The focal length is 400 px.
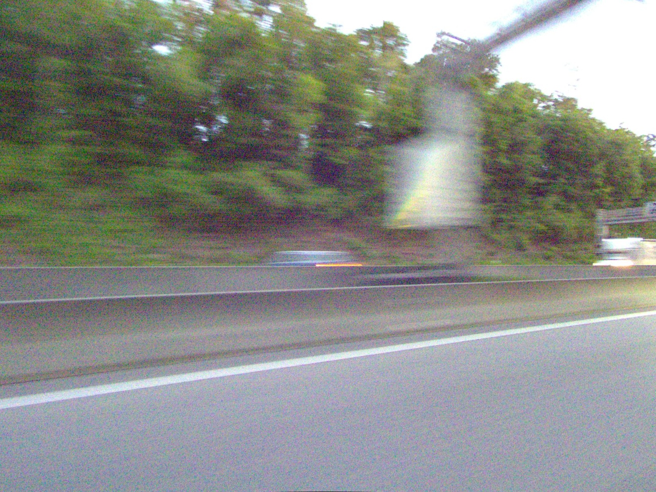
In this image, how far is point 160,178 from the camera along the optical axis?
30.8m

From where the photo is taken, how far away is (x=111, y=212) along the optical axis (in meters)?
30.8

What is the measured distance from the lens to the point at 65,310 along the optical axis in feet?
15.5

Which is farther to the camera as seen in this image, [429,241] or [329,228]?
[429,241]

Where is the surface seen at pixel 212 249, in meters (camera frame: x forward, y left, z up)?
(30.63, 8.73, -0.25)

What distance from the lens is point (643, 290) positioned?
1201 centimetres

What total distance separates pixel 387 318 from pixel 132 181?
1359 inches

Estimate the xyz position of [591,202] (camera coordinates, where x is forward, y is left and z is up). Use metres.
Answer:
(62.30, -40.67, 6.40)

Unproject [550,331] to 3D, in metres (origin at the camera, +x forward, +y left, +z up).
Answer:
(7.52, -4.16, -1.53)

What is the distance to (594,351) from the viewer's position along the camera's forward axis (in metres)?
6.15

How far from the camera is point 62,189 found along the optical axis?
28.2 meters

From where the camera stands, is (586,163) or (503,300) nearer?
(503,300)

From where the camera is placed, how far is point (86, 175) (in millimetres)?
33953

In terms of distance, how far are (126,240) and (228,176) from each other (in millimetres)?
9890

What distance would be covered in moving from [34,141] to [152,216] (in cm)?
1043

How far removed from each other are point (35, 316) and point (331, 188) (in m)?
39.5

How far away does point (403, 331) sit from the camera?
701 centimetres

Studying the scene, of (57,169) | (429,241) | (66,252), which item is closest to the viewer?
(66,252)

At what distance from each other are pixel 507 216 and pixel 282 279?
168ft

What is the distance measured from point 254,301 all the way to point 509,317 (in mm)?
5616

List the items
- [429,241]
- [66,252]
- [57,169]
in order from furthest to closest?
[429,241] → [57,169] → [66,252]

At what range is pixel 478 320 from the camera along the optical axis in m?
8.12

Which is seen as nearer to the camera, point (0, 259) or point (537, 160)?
point (0, 259)
